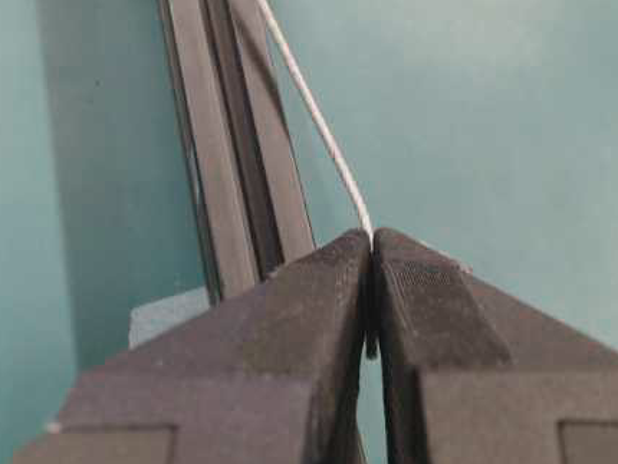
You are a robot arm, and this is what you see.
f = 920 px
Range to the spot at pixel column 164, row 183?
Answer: 21.7 centimeters
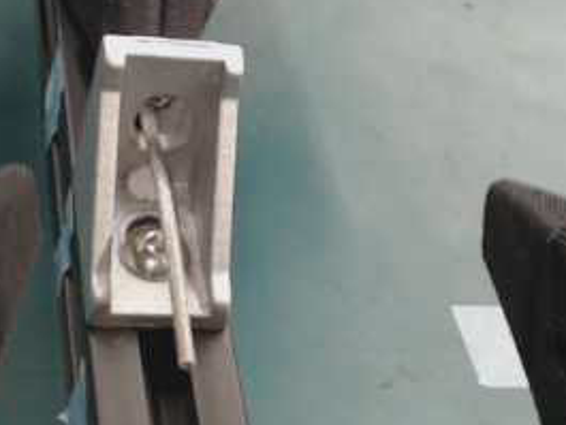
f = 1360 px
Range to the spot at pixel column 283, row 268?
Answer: 24.4 centimeters
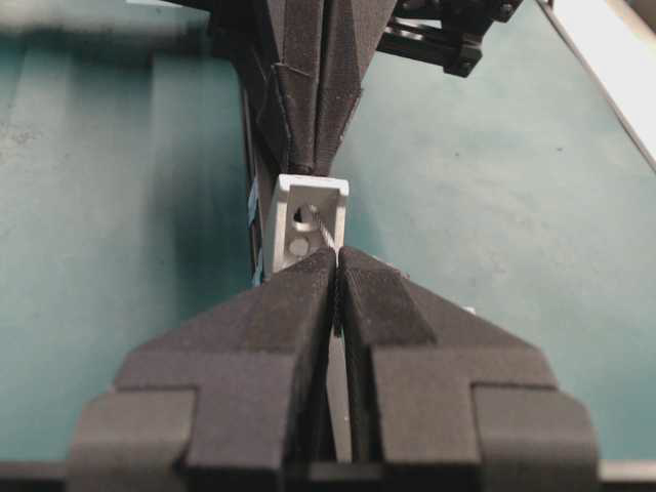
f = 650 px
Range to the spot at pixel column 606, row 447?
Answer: 8.7 centimeters
